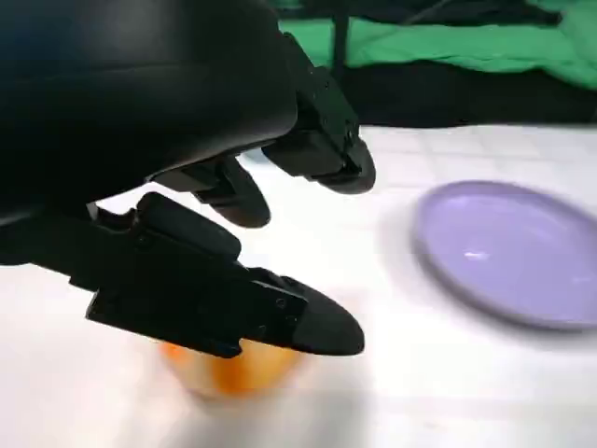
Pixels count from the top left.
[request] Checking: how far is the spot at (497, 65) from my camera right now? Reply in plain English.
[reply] The camera sees the spot at (497, 65) at a depth of 581 millimetres.
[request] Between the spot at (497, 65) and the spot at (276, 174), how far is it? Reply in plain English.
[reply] The spot at (276, 174) and the spot at (497, 65) are 416 millimetres apart.
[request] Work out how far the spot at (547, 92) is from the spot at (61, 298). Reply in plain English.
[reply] The segment joining the spot at (547, 92) and the spot at (61, 298) has a length of 719 millimetres.
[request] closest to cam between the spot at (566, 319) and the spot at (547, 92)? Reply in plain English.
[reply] Of the spot at (566, 319) and the spot at (547, 92), the one in front from the camera's view is the spot at (566, 319).
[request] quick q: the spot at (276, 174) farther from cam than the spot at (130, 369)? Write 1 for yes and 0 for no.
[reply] 1
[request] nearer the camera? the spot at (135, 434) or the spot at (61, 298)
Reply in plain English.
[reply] Of the spot at (61, 298) and the spot at (135, 434), the one nearer the lens is the spot at (135, 434).
